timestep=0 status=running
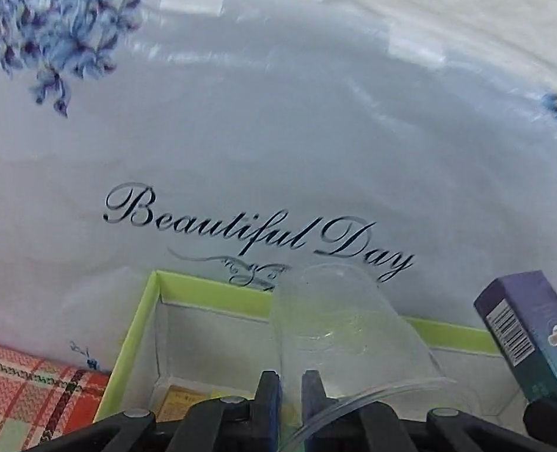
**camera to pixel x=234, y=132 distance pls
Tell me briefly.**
Pixel x=234, y=132 appears at a camera distance of 0.209 meters.

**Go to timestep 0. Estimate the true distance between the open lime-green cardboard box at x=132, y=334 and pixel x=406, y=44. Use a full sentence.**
The open lime-green cardboard box at x=132, y=334 and pixel x=406, y=44 sit about 0.192 meters from each other.

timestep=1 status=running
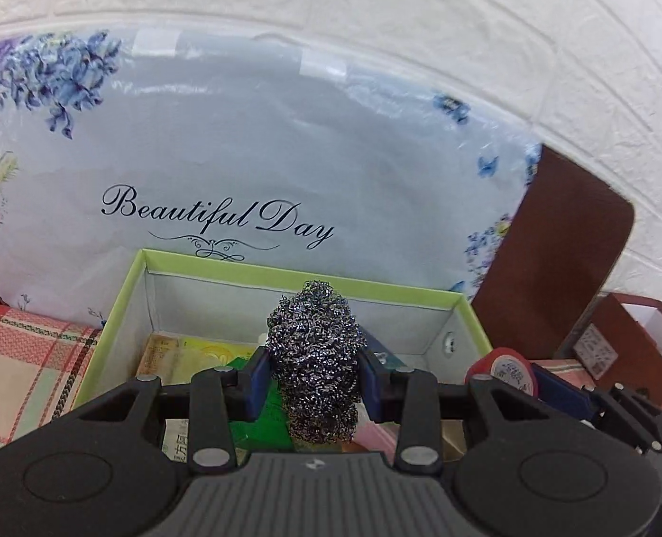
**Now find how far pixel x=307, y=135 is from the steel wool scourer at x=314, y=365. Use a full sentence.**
The real-world distance between the steel wool scourer at x=314, y=365 and pixel x=307, y=135 is approximately 0.148 meters.

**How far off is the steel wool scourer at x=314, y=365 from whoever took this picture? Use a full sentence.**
The estimated depth of the steel wool scourer at x=314, y=365 from the camera is 0.132 meters.

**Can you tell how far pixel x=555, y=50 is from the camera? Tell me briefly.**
The camera's distance to pixel x=555, y=50 comes out to 0.210 meters.

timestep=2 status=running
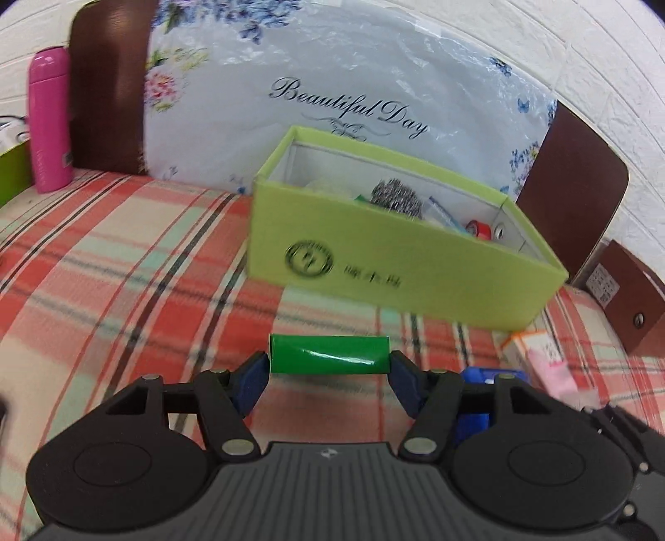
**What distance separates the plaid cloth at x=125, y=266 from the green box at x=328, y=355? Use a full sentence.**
Going straight from the plaid cloth at x=125, y=266 to the green box at x=328, y=355 covers 0.190 meters.

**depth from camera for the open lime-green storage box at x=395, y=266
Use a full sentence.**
From the lens, the open lime-green storage box at x=395, y=266 is about 0.227 meters away.

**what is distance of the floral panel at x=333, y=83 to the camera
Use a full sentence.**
The distance from the camera to the floral panel at x=333, y=83 is 0.274 meters.

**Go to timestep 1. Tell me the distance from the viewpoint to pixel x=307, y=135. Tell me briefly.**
The range from the camera to pixel x=307, y=135 is 0.214 meters.

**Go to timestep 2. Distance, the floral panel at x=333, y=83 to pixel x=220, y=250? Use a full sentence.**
Going straight from the floral panel at x=333, y=83 to pixel x=220, y=250 covers 0.204 meters.

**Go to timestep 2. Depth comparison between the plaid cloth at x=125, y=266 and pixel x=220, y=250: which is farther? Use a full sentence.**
Comparing how far the plaid cloth at x=125, y=266 and pixel x=220, y=250 are from the camera, the farther is pixel x=220, y=250.

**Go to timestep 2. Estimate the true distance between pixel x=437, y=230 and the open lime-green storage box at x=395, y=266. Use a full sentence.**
Measured in 3D, the distance from pixel x=437, y=230 to the open lime-green storage box at x=395, y=266 is 0.043 meters.

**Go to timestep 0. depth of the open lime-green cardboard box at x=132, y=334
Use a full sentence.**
The depth at the open lime-green cardboard box at x=132, y=334 is 0.202 meters.

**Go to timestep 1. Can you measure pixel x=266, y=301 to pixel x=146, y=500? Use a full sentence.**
Taking depth into account, pixel x=266, y=301 and pixel x=146, y=500 are 0.236 meters apart.

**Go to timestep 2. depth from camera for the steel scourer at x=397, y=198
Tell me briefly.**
The steel scourer at x=397, y=198 sits 0.268 meters from the camera.

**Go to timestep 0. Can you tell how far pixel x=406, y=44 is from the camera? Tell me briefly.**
From the lens, pixel x=406, y=44 is about 0.190 meters away.

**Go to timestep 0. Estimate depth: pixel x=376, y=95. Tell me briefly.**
Pixel x=376, y=95 appears at a camera distance of 0.200 meters.

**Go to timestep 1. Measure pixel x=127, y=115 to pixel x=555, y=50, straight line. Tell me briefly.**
Straight-line distance, pixel x=127, y=115 to pixel x=555, y=50: 0.333 meters.

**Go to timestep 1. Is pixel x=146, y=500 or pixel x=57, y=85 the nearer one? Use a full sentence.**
Of pixel x=146, y=500 and pixel x=57, y=85, nearest the camera position is pixel x=146, y=500.

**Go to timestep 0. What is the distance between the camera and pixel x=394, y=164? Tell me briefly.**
Looking through the camera, pixel x=394, y=164 is about 0.215 meters away.

